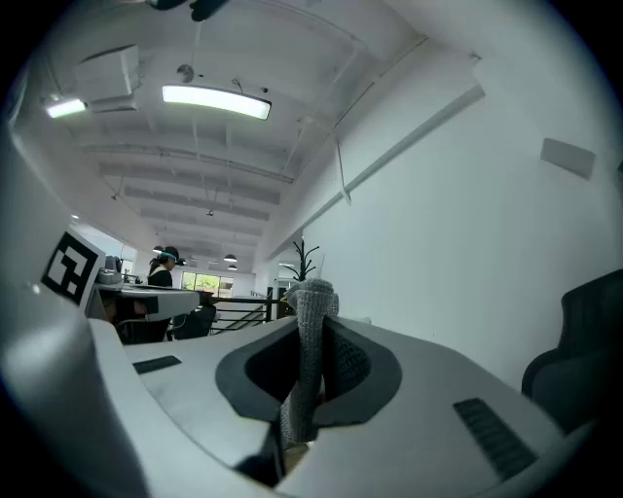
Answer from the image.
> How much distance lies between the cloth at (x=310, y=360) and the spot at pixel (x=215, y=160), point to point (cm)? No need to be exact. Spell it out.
Three hundred thirty-two centimetres.
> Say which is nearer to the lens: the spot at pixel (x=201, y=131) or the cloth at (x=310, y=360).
The cloth at (x=310, y=360).
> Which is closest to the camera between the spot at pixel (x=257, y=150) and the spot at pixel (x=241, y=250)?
The spot at pixel (x=257, y=150).
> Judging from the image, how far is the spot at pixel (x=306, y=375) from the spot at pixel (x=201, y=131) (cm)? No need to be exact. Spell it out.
Three hundred thirty-two centimetres.
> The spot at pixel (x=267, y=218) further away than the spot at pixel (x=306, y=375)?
Yes.
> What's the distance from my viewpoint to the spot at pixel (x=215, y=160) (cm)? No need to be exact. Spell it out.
Two hundred twenty-seven centimetres.
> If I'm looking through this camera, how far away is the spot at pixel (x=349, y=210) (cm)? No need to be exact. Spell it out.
One hundred twenty-seven centimetres.
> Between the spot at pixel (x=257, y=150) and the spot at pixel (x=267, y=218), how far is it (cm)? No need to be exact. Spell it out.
Two hundred forty-nine centimetres.
